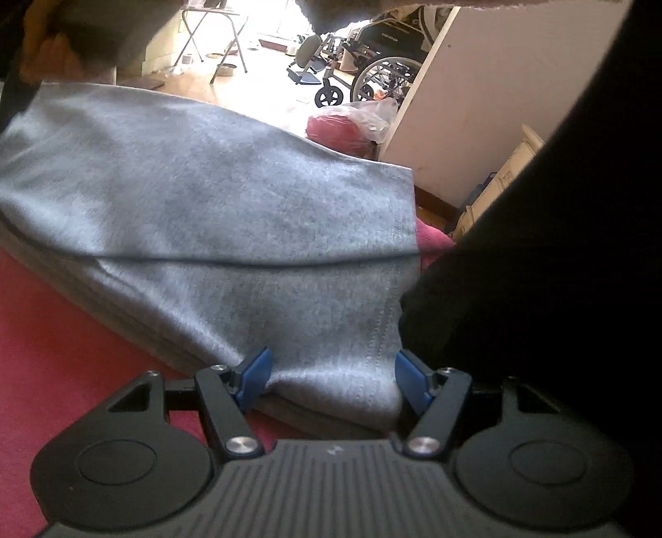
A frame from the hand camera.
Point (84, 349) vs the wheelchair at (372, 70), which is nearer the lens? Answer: Point (84, 349)
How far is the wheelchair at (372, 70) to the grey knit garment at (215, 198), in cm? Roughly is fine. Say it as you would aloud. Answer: One hundred fifty centimetres
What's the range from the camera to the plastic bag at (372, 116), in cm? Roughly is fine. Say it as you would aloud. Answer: One hundred twenty-three centimetres
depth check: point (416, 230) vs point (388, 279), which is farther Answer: Point (416, 230)
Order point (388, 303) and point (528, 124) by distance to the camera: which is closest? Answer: Point (388, 303)
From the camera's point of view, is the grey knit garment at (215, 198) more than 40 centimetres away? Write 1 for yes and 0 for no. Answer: 0
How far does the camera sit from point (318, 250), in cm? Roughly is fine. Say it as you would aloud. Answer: Twenty-one centimetres
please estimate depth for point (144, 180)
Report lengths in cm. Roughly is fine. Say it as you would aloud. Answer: Nineteen centimetres
